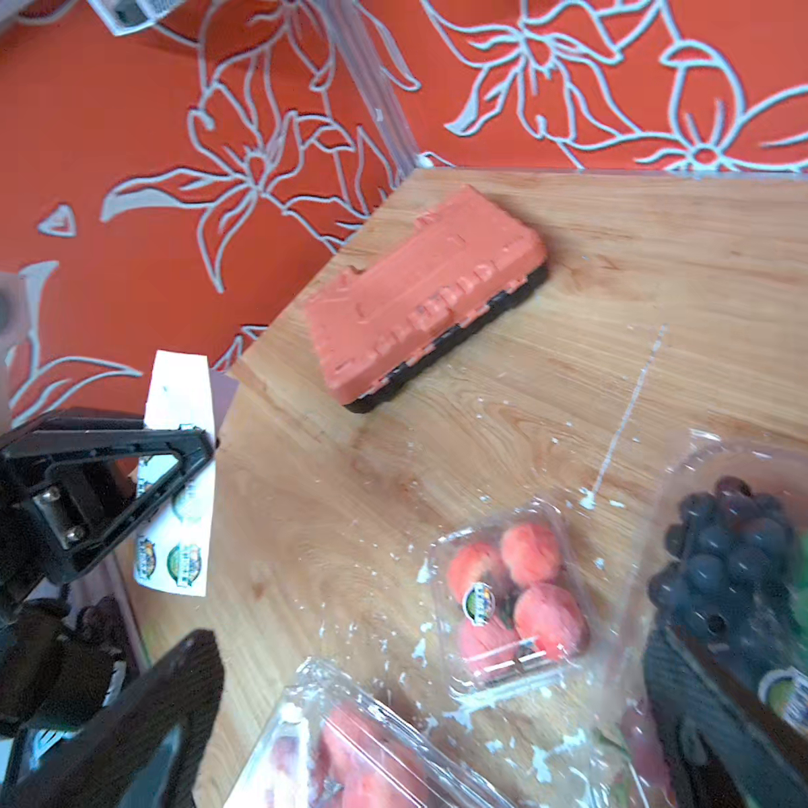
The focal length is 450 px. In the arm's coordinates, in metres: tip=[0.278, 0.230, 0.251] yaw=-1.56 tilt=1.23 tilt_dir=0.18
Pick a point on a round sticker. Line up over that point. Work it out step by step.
Round sticker: at (479, 603)
Going straight down, the gripper lands at: (615, 764)
Offset right in the picture ≈ -0.060 m
Offset up in the picture ≈ 0.077 m
Picture right, in the arm's axes = (cos(yaw), sin(yaw)) = (cos(-1.56), sin(-1.56)) = (0.011, -1.000)
Picture up, in the arm's axes = (-sin(yaw), cos(yaw)) = (1.000, 0.011)
Move = offset right * picture right + offset up * picture up = -0.060 * (0.011, -1.000) + 0.077 * (1.000, 0.011) = (0.076, 0.061) m
Target = tip + move = (0.278, 0.230) + (0.076, 0.061) = (0.354, 0.291) m
Distance to move = sqrt(0.076^2 + 0.061^2) = 0.097 m
Lined up to begin with (within 0.02 m)? 0.097 >= 0.02, so no
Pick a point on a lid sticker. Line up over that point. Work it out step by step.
Lid sticker: at (796, 701)
Going straight down, the gripper lands at: (615, 764)
Offset right in the picture ≈ 0.083 m
Offset up in the picture ≈ 0.009 m
Picture right, in the arm's axes = (cos(yaw), sin(yaw)) = (cos(-1.56), sin(-1.56)) = (0.011, -1.000)
Picture up, in the arm's axes = (-sin(yaw), cos(yaw)) = (1.000, 0.011)
Move = offset right * picture right + offset up * picture up = 0.083 * (0.011, -1.000) + 0.009 * (1.000, 0.011) = (0.010, -0.083) m
Target = tip + move = (0.278, 0.230) + (0.010, -0.083) = (0.288, 0.147) m
Distance to move = sqrt(0.010^2 + (-0.083)^2) = 0.084 m
Lined up to begin with (within 0.02 m)? 0.084 >= 0.02, so no
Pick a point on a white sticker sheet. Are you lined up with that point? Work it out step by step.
White sticker sheet: at (178, 400)
Going straight down, the gripper lands at: (615, 764)
Offset right in the picture ≈ -0.155 m
Offset up in the picture ≈ 0.129 m
Picture right, in the arm's axes = (cos(yaw), sin(yaw)) = (cos(-1.56), sin(-1.56)) = (0.011, -1.000)
Picture up, in the arm's axes = (-sin(yaw), cos(yaw)) = (1.000, 0.011)
Move = offset right * picture right + offset up * picture up = -0.155 * (0.011, -1.000) + 0.129 * (1.000, 0.011) = (0.127, 0.156) m
Target = tip + move = (0.278, 0.230) + (0.127, 0.156) = (0.405, 0.386) m
Distance to move = sqrt(0.127^2 + 0.156^2) = 0.201 m
Lined up (within 0.02 m)? 0.201 >= 0.02, so no
